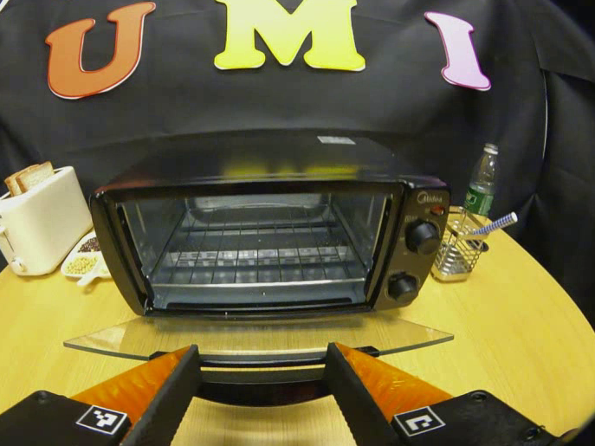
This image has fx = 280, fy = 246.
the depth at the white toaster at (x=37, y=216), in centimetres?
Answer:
29.1 centimetres.
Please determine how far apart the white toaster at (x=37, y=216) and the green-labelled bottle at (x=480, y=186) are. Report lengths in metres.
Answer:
0.750 metres.
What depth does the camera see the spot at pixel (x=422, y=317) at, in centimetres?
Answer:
30.1 centimetres.
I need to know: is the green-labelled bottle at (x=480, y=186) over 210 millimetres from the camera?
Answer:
Yes.
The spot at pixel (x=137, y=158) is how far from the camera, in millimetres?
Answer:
531 millimetres.
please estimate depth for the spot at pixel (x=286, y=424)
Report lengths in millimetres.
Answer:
176 millimetres.
